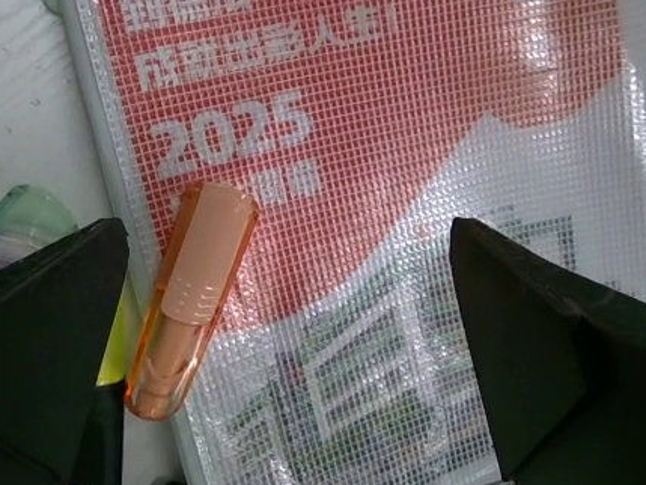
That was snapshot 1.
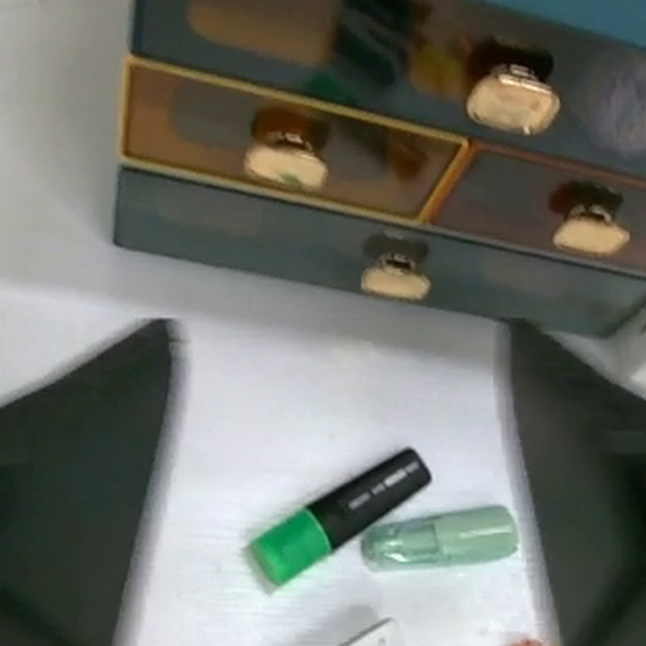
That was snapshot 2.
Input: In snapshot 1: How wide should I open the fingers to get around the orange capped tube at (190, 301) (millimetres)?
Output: Just about 24 mm.
